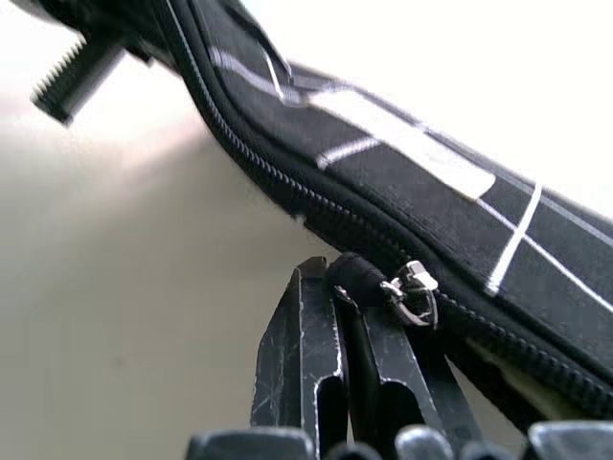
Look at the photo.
I'd like the distance from the camera to the metal zipper slider at <412, 289>.
2.7 in
What's the camera depth reading for the point at <375, 291>?
2.8 in
is the point at <310, 144> nearer to camera compared to the point at <510, 347>
(Y/N)
N
In the actual world, the metal zipper slider at <412, 289> is how far from the black pull strap at <355, 280>?
0.4 in
How far is the point at <228, 57> to the point at <510, 347>?
3.6 in
I want to know how far the point at <375, 291> is from the point at <527, 280>.
1.3 in
the black pull strap at <355, 280> further than 5 in from cam
(Y/N)
N
What's the camera depth reading for the point at <424, 193>?
3.4 in
